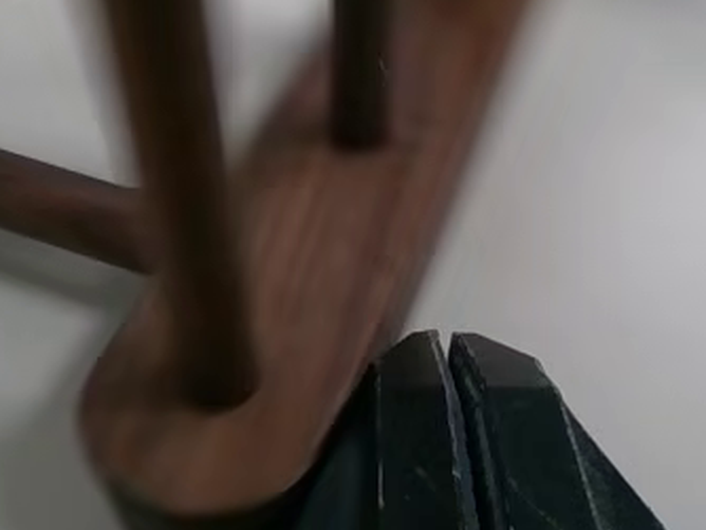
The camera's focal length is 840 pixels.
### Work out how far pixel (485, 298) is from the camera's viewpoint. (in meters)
I'd say 0.10 m.

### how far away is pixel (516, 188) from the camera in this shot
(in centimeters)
The camera is 11 cm from pixel (516, 188).

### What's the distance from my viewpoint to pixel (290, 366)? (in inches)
Estimated at 3 in.

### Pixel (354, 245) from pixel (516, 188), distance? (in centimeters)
Roughly 3 cm in a straight line.

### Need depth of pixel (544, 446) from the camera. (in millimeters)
Looks like 70 mm.

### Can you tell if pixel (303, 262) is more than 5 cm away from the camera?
yes

